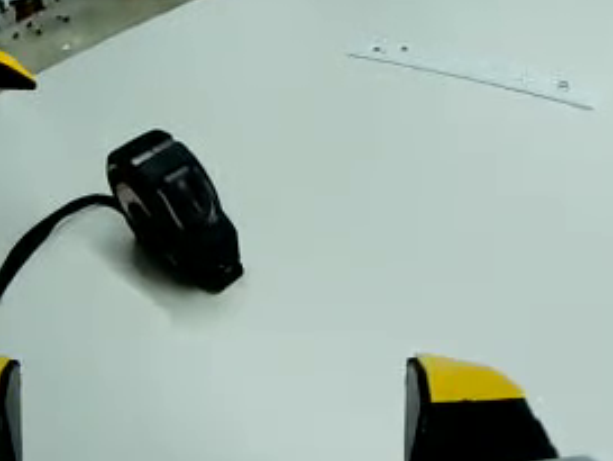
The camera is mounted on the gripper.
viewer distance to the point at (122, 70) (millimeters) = 589
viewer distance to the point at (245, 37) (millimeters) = 627
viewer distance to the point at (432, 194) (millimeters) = 344
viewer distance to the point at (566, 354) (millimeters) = 234
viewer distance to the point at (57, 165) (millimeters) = 425
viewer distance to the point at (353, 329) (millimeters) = 268
